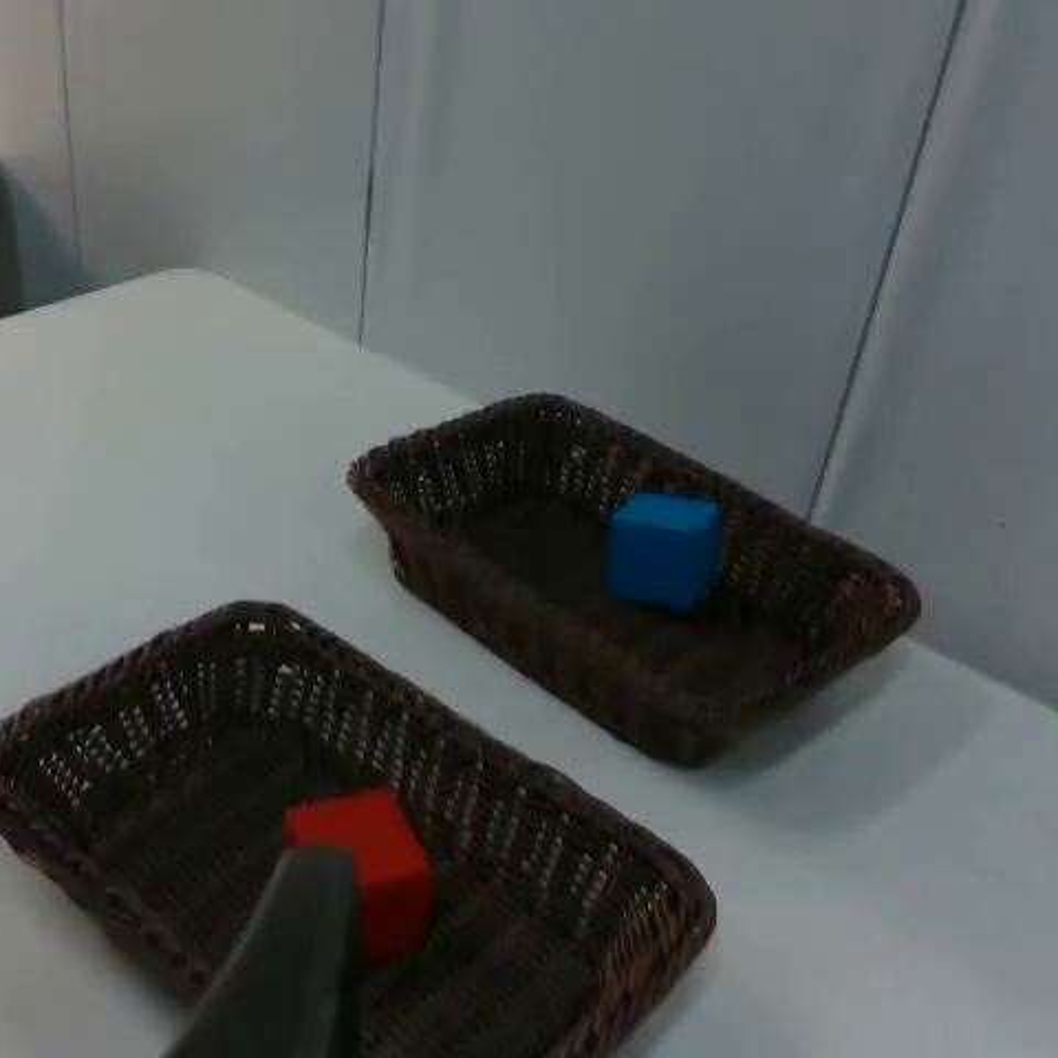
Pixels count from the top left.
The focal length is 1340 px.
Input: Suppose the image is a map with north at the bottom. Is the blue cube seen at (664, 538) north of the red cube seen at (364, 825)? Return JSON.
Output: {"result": "no"}
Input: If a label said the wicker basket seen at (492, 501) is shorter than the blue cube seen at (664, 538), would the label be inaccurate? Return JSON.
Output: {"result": "yes"}
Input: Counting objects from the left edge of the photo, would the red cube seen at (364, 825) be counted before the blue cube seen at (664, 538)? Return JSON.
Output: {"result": "yes"}
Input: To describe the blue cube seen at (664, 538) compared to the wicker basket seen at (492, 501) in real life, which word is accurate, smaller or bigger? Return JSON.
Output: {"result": "smaller"}
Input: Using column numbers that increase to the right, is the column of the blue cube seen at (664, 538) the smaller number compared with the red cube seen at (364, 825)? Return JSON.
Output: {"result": "no"}
